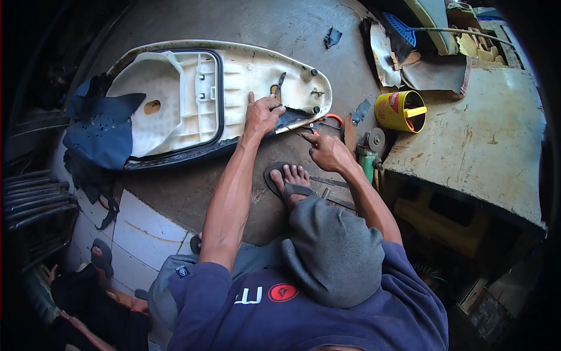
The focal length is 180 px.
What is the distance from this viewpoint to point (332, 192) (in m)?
0.628

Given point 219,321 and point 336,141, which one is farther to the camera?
point 336,141

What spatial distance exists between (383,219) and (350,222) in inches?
6.06

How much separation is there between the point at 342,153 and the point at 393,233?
0.662 ft

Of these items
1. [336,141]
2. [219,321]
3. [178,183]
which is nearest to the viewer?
[219,321]

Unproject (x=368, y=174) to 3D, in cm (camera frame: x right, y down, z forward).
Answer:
(31.9, -1.9, 57.8)

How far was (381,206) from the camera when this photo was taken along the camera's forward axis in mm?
319

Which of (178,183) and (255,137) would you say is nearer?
(255,137)

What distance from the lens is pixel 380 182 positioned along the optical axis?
625mm

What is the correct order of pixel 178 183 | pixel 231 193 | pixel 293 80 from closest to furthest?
pixel 231 193
pixel 293 80
pixel 178 183

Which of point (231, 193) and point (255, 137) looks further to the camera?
point (255, 137)

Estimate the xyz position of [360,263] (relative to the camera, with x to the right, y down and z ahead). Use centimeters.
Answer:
(9.1, 9.4, 17.0)

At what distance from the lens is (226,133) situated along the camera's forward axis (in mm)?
454

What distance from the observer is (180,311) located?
0.592 feet

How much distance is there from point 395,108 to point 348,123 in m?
0.187

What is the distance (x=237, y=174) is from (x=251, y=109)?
0.166m

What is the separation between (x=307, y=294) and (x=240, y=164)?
26.7 centimetres

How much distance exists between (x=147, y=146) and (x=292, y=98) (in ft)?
1.415

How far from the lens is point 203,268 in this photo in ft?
0.768

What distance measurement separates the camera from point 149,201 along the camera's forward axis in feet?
1.648

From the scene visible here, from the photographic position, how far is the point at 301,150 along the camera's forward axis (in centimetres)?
57.1

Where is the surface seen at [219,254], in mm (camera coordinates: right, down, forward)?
(-98, 126, 273)

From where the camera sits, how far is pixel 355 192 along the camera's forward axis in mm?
342
